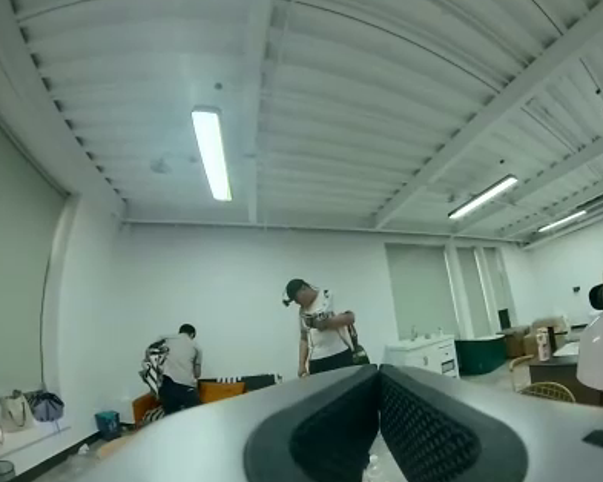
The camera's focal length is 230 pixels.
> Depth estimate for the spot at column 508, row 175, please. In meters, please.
About 1.96m from the camera.
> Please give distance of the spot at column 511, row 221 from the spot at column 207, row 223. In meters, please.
~5.73m
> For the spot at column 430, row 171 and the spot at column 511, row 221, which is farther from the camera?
The spot at column 511, row 221, I'd say.
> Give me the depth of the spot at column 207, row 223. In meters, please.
About 3.43m.
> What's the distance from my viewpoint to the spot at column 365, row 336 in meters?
The camera is 3.28m from the spot at column 365, row 336.
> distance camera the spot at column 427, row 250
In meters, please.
Roughly 4.02m from the viewpoint.
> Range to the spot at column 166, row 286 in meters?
Roughly 3.16m.
